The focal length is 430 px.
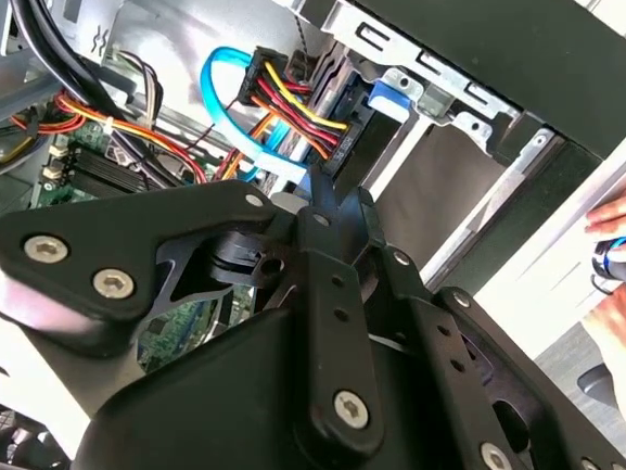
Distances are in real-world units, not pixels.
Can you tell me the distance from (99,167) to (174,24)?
12.2 cm

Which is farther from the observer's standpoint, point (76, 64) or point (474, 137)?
point (76, 64)

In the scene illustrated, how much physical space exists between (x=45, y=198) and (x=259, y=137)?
0.685ft

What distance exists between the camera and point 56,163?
31.0 cm

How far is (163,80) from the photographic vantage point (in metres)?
0.317

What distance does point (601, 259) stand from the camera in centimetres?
38.5

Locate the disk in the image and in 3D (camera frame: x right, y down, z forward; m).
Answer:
[385,92], at (0.028, -0.056, 0.167)

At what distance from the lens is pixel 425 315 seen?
3.86 inches

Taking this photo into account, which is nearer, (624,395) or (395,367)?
(395,367)

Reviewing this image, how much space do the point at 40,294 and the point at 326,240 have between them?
67 millimetres

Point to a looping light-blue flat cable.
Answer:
[207,84]

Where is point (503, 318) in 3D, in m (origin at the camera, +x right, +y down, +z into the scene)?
(0.197, 0.086, 0.445)

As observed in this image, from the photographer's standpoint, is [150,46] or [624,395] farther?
[624,395]

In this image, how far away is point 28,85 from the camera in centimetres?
25.2

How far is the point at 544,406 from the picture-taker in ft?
0.301

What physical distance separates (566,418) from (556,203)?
0.112m

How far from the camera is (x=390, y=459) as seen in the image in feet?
0.223

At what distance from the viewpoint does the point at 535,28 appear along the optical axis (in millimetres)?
143

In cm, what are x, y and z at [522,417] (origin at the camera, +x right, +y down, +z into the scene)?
(4.6, 4.0, 9.6)
